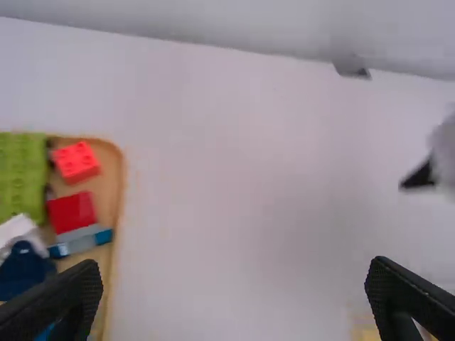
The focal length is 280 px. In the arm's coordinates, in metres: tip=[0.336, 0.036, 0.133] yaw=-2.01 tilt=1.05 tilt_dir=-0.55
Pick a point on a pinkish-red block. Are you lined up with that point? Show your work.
Pinkish-red block: pixel (78, 165)
Going straight down, the gripper lands at: (197, 322)
Offset right in the picture ≈ -0.122 m
Offset up in the picture ≈ 0.127 m
Picture right, in the arm's axes = (cos(yaw), sin(yaw)) = (cos(-2.01), sin(-2.01)) = (-0.425, -0.905)
Picture up, in the arm's axes = (-sin(yaw), cos(yaw)) = (0.905, -0.425)
Move = offset right × picture right + offset up × picture up = -0.122 × (-0.425, -0.905) + 0.127 × (0.905, -0.425) = (0.167, 0.056) m
Target = tip + move = (0.336, 0.036) + (0.167, 0.056) = (0.503, 0.092) m
Length of the move = √(0.167² + 0.056²) = 0.176 m
Lined up (within 0.02 m)? 0.176 ≥ 0.02, so no
